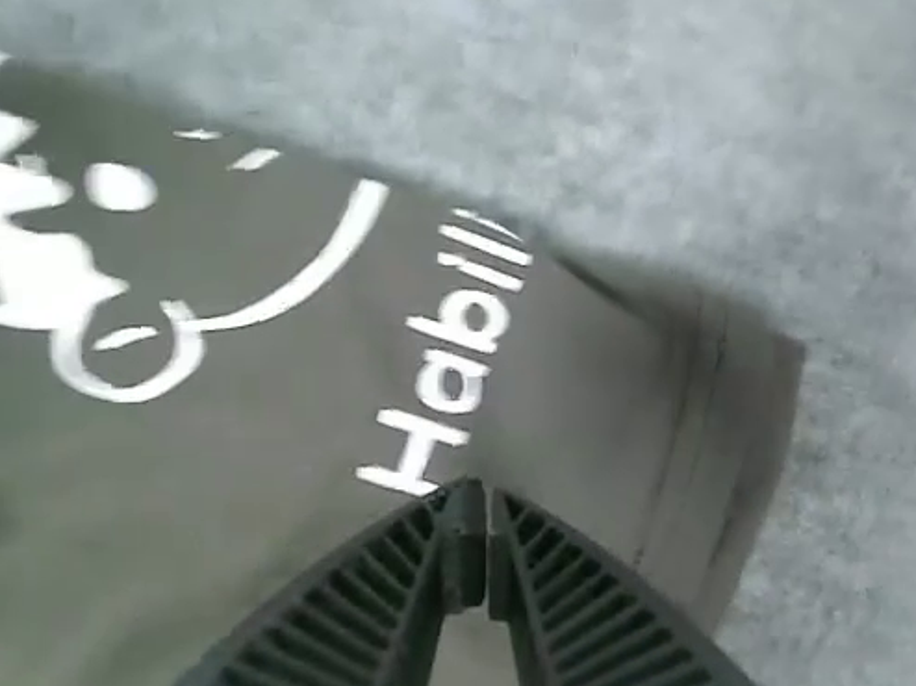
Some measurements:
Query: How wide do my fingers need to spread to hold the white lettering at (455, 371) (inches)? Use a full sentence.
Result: The real-world width of the white lettering at (455, 371) is close to 0.6 inches.
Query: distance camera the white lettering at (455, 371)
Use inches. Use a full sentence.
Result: From the lens, the white lettering at (455, 371) is about 7.8 inches away.
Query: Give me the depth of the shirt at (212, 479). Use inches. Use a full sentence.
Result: The camera sees the shirt at (212, 479) at a depth of 7.2 inches.
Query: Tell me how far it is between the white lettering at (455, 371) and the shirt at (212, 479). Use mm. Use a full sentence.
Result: The distance separating the white lettering at (455, 371) and the shirt at (212, 479) is roughly 58 millimeters.
